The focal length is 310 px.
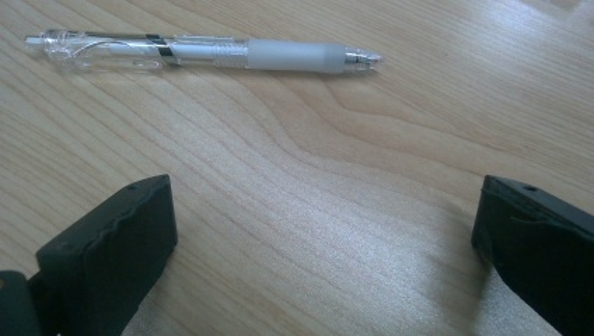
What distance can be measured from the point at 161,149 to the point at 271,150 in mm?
40

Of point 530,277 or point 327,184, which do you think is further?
point 327,184

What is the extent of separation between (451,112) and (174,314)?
12.0 cm

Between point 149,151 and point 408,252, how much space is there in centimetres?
9.7

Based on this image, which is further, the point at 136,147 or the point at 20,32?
the point at 20,32

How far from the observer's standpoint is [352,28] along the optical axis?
14.0 centimetres

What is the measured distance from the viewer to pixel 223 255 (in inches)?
3.76

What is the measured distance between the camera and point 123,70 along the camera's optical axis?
129mm

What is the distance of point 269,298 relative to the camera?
0.090 m

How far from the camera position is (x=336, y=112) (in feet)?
0.391

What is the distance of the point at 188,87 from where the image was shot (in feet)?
0.410

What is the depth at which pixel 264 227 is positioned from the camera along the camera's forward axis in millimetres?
99

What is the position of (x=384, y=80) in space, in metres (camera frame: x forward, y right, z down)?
(0.126, 0.037, -0.036)

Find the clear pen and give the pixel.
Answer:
(203, 53)

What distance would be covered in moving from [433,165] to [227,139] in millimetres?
76

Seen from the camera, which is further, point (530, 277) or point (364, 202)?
point (364, 202)

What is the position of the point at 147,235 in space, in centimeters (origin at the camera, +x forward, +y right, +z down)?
(7.2, -3.5, 1.6)

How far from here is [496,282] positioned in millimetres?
92
